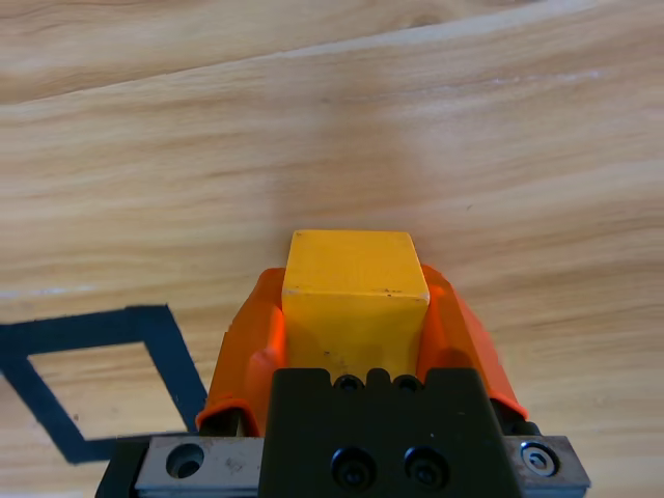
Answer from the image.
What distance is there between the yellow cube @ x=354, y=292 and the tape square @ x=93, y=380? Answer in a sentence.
The distance of the yellow cube @ x=354, y=292 from the tape square @ x=93, y=380 is about 0.162 meters.
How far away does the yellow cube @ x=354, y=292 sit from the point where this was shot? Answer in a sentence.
The depth of the yellow cube @ x=354, y=292 is 0.114 meters.
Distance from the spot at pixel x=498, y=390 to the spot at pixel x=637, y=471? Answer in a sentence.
A straight line from the spot at pixel x=637, y=471 to the spot at pixel x=498, y=390 would be 0.203 meters long.
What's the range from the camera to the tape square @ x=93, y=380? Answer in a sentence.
In this image, the depth of the tape square @ x=93, y=380 is roughly 0.202 meters.
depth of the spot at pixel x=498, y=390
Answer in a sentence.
The z-distance from the camera to the spot at pixel x=498, y=390 is 0.088 meters.
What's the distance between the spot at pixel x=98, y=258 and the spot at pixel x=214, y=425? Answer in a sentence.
A string stretched from the spot at pixel x=98, y=258 to the spot at pixel x=214, y=425 would measure 0.113 meters.
